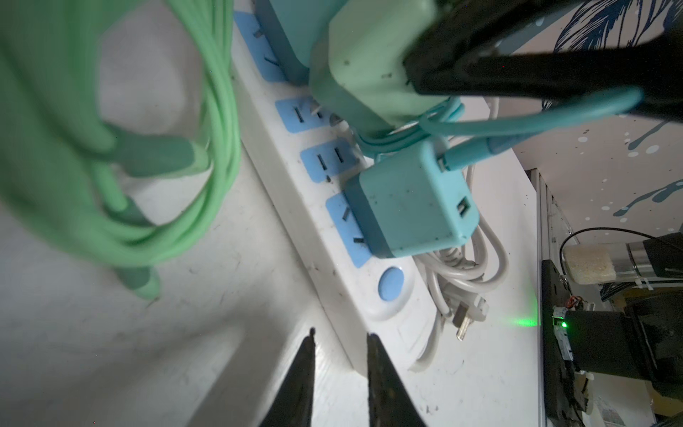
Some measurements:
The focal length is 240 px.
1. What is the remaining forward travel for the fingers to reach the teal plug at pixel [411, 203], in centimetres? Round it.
~2 centimetres.
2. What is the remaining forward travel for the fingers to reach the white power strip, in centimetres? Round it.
~4 centimetres.
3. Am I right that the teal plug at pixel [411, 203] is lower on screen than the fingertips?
No.
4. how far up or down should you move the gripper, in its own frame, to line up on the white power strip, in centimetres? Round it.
5 centimetres up.
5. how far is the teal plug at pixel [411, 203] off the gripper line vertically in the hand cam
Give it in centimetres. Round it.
5 centimetres up.
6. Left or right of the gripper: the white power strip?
Left.
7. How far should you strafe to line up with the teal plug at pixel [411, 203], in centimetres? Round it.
3 centimetres right.
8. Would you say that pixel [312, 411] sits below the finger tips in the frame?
Yes.
